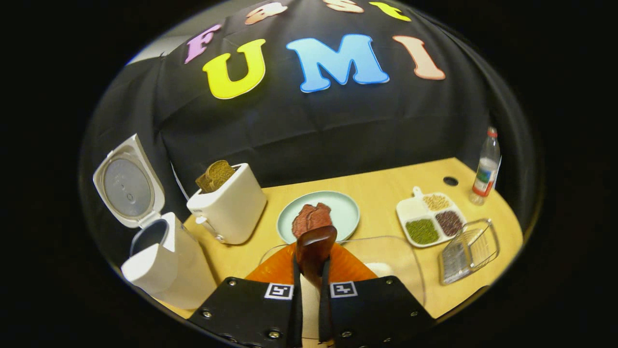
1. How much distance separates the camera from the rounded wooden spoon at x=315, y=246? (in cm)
8.6 centimeters
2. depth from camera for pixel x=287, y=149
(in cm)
61.9 centimeters
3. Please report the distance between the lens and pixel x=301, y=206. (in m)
0.441 meters
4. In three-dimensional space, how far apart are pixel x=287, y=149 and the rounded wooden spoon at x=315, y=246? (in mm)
571 millimeters
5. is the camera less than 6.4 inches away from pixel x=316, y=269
yes
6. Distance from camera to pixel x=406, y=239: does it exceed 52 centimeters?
no
